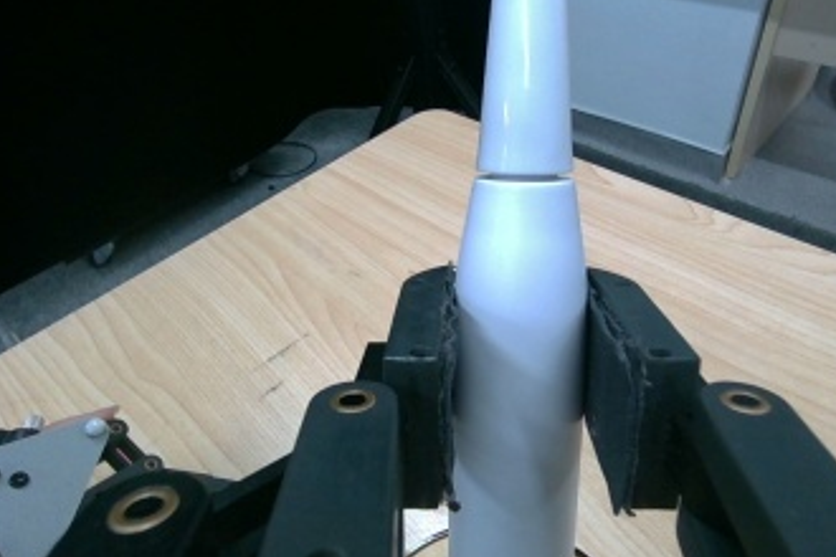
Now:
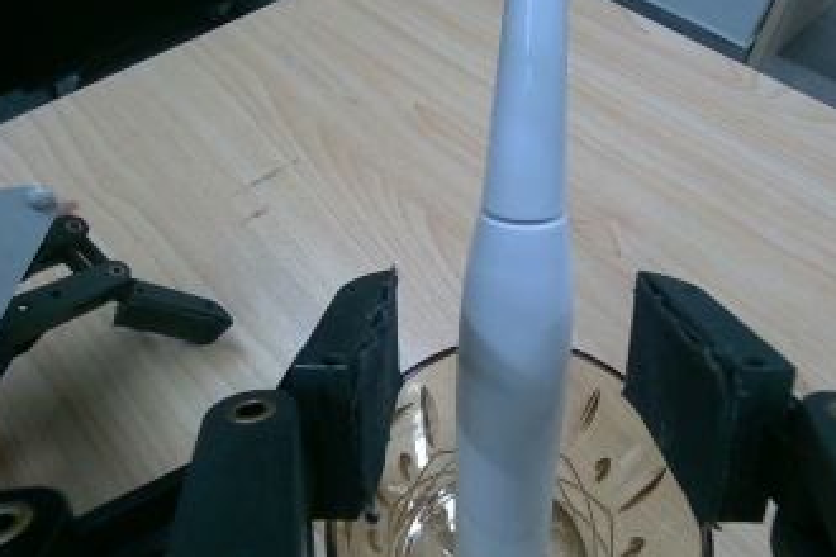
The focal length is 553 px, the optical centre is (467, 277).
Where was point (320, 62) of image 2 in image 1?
[325, 240]
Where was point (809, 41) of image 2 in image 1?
[782, 142]
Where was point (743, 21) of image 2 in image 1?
[716, 131]
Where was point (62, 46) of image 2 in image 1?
[100, 220]
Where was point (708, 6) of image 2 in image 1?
[681, 122]
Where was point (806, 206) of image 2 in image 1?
[771, 331]
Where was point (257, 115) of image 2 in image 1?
[271, 294]
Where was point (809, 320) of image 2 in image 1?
hidden
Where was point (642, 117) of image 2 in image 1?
[612, 262]
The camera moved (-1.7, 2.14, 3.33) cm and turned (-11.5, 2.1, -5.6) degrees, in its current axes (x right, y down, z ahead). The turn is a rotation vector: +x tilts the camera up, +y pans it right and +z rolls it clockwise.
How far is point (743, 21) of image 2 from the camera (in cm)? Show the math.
In image 1: (716, 131)
Lens distortion: small
With the camera's turn undone = (716, 131) rotated by (11.5, -2.1, 5.6) degrees = (728, 34)
Parallax in x = 728 - 743 = -15 px
Pixels from centre = 728 - 467 = 261 px
Depth = (focal length × move right - pixels from centre × move ahead) / parallax = (553 × (-1.7) - 261 × 3.33) / (-15) = (-940.1 - 869.13) / (-15) = -1809.23 / (-15) = 120.6 cm
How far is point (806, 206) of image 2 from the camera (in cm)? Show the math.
In image 1: (771, 331)
Lens distortion: small
With the camera's turn undone = (771, 331) rotated by (11.5, -2.1, 5.6) degrees = (743, 248)
Parallax in x = 743 - 806 = -63 px
Pixels from centre = 743 - 467 = 276 px
Depth = (focal length × move right - pixels from centre × move ahead) / parallax = (553 × (-1.7) - 276 × 3.33) / (-63) = (-940.1 - 919.08) / (-63) = -1859.18 / (-63) = 29.5 cm
